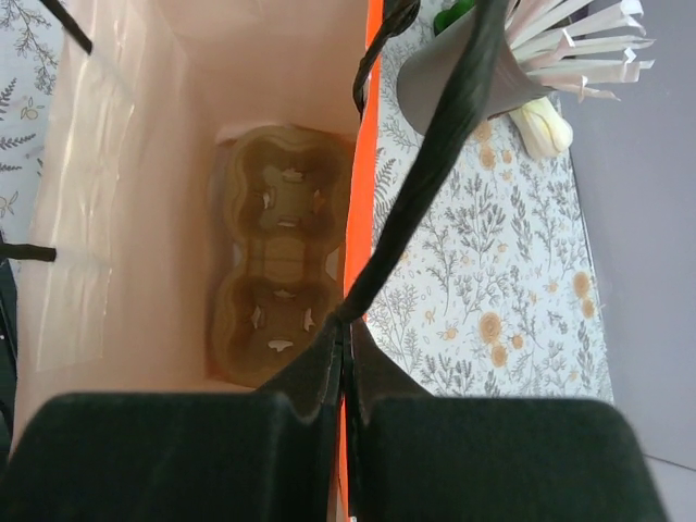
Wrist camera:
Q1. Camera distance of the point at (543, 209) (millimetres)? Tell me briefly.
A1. Looks like 613 millimetres.

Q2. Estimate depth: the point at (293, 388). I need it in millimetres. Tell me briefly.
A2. Estimated at 82 millimetres.

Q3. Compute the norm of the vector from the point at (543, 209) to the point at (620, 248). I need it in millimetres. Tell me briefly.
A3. Just about 152 millimetres.

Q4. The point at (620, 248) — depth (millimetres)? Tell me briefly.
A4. The camera is 650 millimetres from the point at (620, 248).

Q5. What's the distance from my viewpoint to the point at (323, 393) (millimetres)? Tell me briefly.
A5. Estimated at 79 millimetres.

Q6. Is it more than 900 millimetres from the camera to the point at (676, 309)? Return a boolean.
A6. False

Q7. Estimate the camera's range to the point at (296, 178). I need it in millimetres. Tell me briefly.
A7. 367 millimetres.

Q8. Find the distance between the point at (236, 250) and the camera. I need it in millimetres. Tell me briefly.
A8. I'd estimate 398 millimetres.

